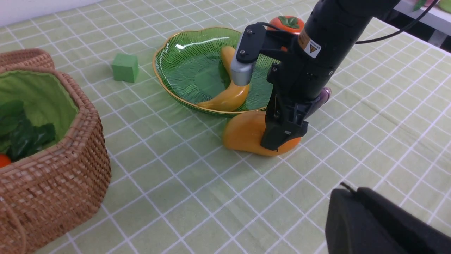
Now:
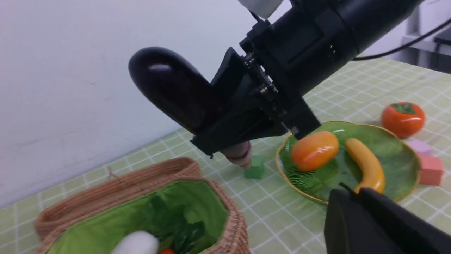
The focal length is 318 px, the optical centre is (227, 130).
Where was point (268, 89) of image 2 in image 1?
moved
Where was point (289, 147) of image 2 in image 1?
[169, 51]
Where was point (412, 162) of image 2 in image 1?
hidden
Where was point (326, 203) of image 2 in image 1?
[201, 109]
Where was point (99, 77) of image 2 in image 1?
out of view
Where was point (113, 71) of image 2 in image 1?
out of view
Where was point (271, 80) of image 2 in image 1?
moved
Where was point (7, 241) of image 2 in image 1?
out of view
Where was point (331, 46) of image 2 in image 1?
moved
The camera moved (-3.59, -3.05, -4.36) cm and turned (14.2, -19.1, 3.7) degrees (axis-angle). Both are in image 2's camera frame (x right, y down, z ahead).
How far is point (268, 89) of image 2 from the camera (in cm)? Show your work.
Same point in image 1: it moved, so can't triangulate
Depth ≈ 23.6 cm
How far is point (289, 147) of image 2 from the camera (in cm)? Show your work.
Same point in image 1: (169, 51)
Lens distortion: small
With the camera's turn undone = (169, 51) rotated by (-14.2, 19.1, -3.7) degrees = (274, 133)
Disparity in x = 274 - 289 = -15 px
Pixels from centre = 274 - 227 = 47 px
Depth = (focal length * move right - pixels from centre * move ahead) / disparity = (318 * (-3.59) - 47 * (-4.36)) / (-15) = (-1141.62 - (-204.92)) / (-15) = -936.7 / (-15) = 62.4 cm
